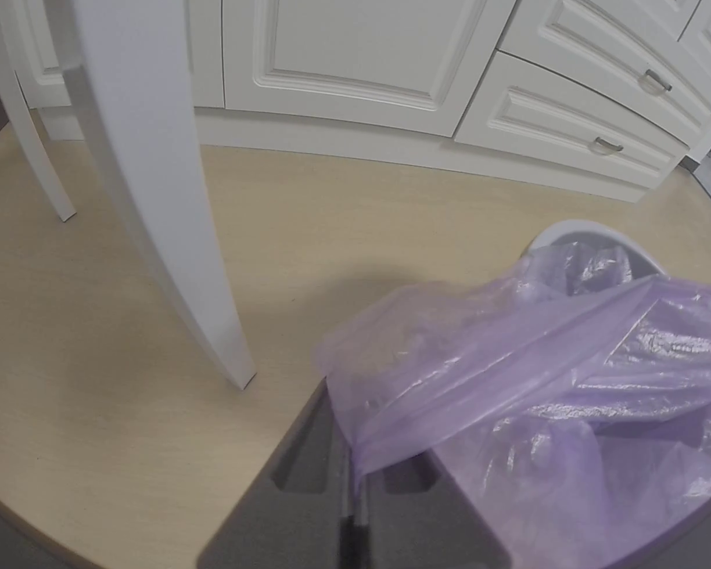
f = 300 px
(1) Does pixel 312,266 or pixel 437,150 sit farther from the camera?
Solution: Pixel 437,150
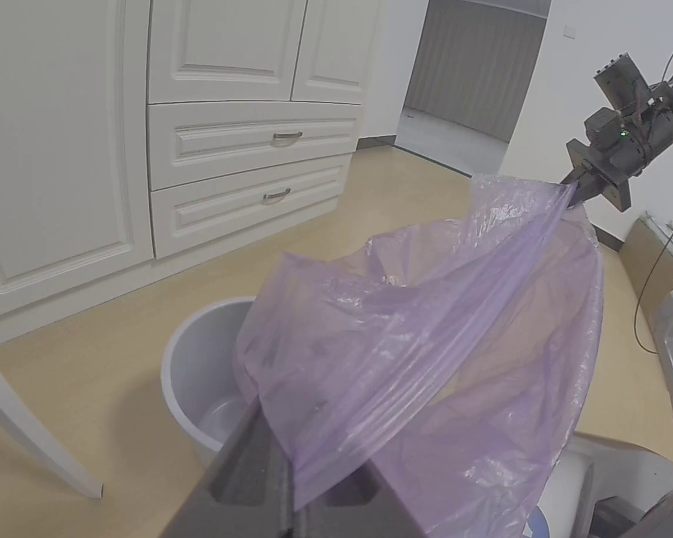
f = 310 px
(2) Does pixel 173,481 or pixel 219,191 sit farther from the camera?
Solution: Pixel 219,191
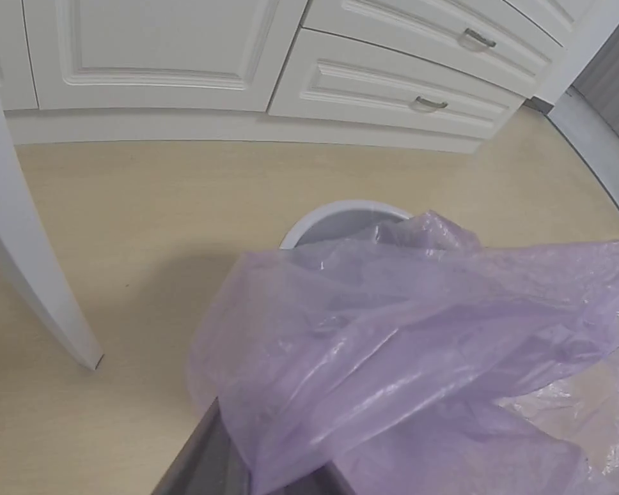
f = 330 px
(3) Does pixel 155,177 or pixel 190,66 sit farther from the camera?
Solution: Pixel 155,177
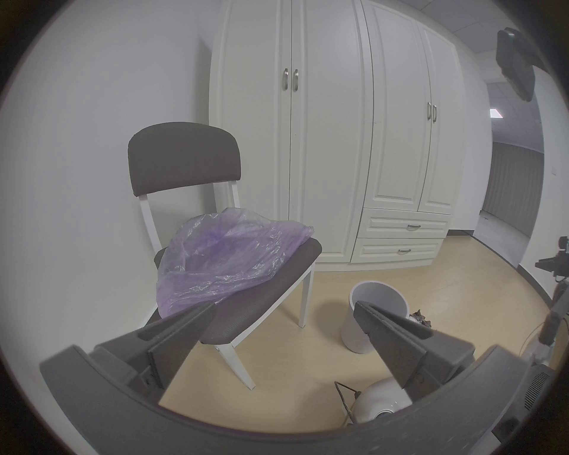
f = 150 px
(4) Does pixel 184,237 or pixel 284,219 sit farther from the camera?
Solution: Pixel 284,219
